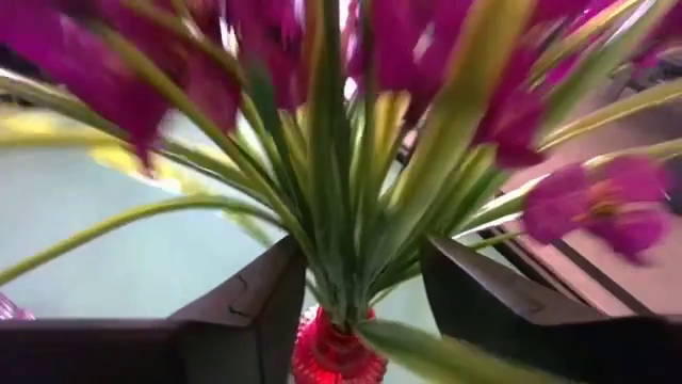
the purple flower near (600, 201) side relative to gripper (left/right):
right
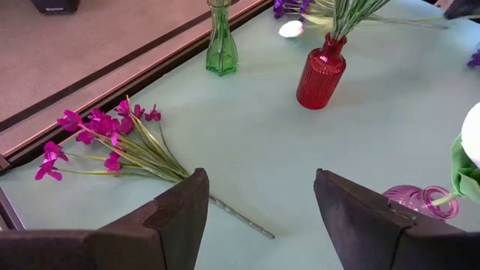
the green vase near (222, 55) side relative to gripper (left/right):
left
